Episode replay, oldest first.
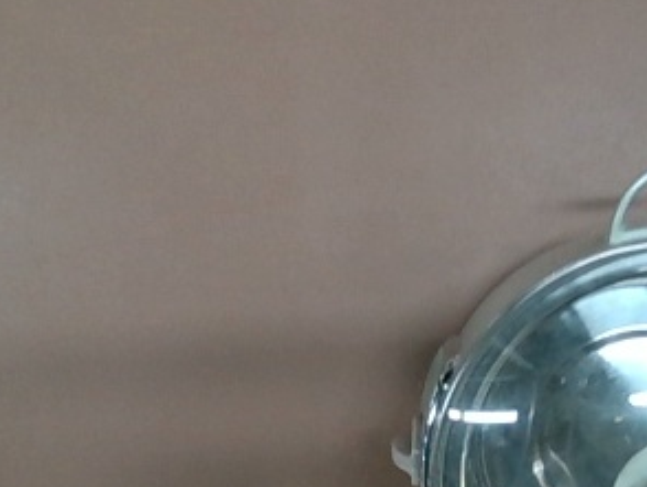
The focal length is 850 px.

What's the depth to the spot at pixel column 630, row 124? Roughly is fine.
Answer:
505 mm
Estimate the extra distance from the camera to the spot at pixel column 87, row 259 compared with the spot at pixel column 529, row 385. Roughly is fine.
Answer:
110 mm
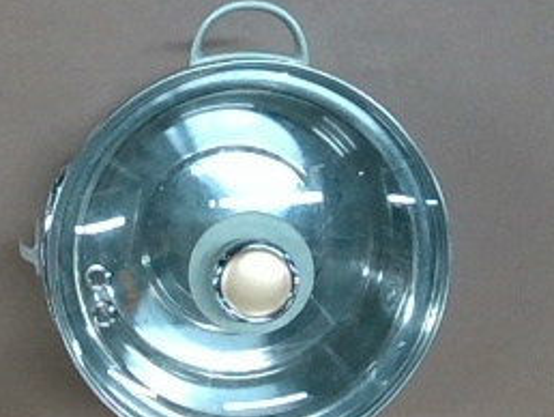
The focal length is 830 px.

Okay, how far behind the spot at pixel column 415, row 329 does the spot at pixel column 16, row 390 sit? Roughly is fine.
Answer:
98 mm
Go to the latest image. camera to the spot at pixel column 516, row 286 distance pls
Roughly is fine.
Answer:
657 mm
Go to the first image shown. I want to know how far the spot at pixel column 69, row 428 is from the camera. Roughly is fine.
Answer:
582 mm
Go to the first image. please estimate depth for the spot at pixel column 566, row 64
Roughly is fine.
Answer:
513 mm
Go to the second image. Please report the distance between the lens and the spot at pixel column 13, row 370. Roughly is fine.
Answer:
615 mm
